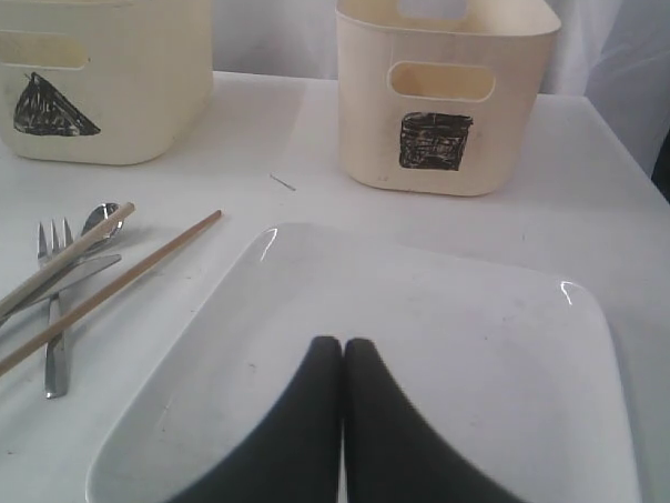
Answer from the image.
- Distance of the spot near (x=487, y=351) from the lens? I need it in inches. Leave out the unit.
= 12.5
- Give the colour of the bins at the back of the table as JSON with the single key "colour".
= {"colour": "beige"}
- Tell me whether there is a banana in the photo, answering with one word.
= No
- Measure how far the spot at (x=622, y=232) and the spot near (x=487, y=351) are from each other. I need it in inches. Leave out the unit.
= 6.9
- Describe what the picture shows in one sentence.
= A dark gripper reaches over an empty white tray on a white surface, with cutlery and two thin sticks to the left and two containers with black patches behind.
